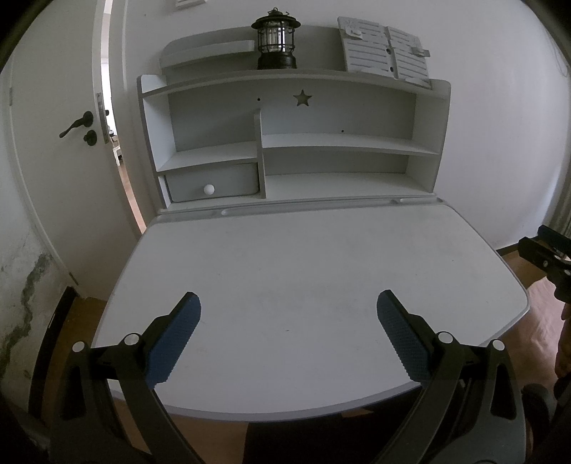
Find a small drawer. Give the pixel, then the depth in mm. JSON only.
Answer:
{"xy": [212, 182], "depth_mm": 500}

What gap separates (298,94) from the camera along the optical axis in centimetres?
50.8

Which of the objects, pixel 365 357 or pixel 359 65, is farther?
pixel 359 65

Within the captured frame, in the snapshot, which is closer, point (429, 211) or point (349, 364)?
point (349, 364)

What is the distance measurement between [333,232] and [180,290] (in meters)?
0.29

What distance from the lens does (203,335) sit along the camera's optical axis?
0.25m

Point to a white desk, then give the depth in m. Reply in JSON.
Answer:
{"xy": [303, 257], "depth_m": 0.362}

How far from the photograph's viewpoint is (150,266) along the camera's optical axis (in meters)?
0.34

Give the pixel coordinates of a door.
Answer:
[54, 143]

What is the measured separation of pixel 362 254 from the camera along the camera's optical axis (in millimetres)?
361

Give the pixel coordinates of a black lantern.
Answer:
(276,39)

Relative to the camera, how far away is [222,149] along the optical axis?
21.17 inches

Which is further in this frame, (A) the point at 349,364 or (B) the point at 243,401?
(A) the point at 349,364

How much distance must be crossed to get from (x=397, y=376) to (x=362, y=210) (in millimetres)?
362

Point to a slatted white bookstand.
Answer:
(385, 54)

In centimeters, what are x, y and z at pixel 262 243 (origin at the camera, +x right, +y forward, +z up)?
(-4.3, 39.3, -2.0)

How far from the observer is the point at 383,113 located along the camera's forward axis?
21.58 inches

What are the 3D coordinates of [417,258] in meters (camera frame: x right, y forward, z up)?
(0.237, 0.346, -0.048)

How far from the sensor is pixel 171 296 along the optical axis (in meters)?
0.29

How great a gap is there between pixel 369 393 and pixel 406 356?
175 mm

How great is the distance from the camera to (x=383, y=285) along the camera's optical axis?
0.31 meters

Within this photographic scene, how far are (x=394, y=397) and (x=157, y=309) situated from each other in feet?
1.10
